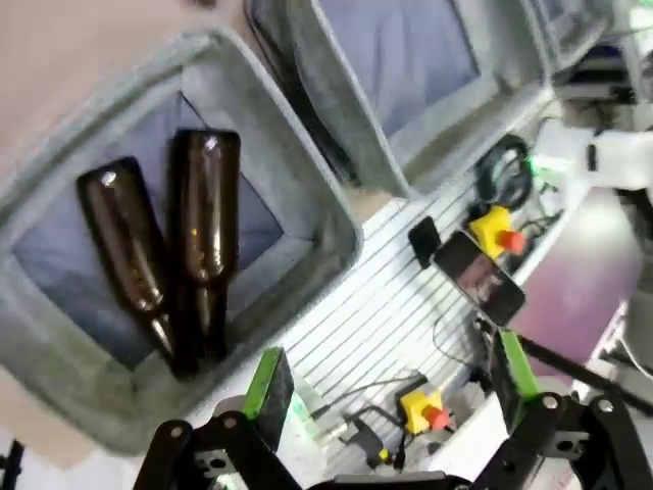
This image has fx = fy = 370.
[request] How far is the phone at 480,279 from where the picture was taken (inches)? Digits only.
[reply] 21.5
[request] Report the depth difference of pixel 344,389 with respect to pixel 269,168. Report lengths in inches. Digits only.
[reply] 11.6
[request] At what distance from the camera does pixel 494,415 appear (inches)? Digits only.
[reply] 28.8
[request] Of the two, pixel 216,463 and pixel 127,123, which one is farther back?
[reply] pixel 127,123
[request] Say the depth of pixel 330,281. Report lengths in inches. Digits only.
[reply] 11.7
